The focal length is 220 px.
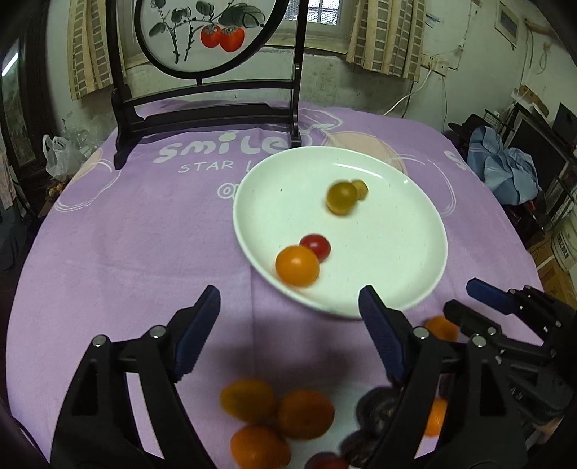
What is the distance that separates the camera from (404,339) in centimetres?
7.0

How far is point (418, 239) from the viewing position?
0.816ft

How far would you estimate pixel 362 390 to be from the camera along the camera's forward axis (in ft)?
0.482

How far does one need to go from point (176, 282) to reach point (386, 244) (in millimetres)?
238

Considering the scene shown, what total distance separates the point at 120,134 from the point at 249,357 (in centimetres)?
43.8

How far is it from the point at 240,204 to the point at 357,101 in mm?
988

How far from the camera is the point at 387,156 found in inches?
14.02

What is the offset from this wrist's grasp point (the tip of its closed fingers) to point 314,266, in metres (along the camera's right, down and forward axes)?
(0.022, -0.004, 0.054)

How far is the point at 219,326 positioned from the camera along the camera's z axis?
0.177 metres

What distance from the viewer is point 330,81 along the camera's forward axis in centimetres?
84.0

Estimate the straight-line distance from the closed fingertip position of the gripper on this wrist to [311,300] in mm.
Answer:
45

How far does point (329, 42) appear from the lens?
0.682 metres

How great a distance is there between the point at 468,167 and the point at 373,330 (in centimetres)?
55.7

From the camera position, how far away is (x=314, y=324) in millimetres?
186

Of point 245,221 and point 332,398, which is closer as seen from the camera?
point 332,398

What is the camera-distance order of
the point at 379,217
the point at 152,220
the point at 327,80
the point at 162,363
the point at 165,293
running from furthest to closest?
the point at 327,80
the point at 379,217
the point at 152,220
the point at 165,293
the point at 162,363

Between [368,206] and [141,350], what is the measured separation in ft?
0.939

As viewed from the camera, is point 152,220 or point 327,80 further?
point 327,80

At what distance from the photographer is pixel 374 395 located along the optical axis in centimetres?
13.3

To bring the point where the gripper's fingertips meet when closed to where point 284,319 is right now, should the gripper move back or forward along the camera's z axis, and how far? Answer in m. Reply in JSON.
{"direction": "forward", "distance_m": 0.057}

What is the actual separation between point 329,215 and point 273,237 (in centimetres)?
7.6

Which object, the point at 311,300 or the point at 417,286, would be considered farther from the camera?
the point at 417,286

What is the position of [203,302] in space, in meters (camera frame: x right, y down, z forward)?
(-0.039, 0.034, 0.093)

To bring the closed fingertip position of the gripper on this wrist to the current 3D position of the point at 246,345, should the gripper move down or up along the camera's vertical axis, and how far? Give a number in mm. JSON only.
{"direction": "down", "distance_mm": 65}

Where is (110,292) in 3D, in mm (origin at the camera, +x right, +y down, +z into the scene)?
(-193, 69, 176)

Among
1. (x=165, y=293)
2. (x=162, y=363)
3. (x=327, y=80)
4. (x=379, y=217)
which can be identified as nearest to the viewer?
(x=162, y=363)

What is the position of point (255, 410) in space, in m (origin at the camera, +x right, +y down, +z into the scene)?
(-0.023, 0.126, 0.114)
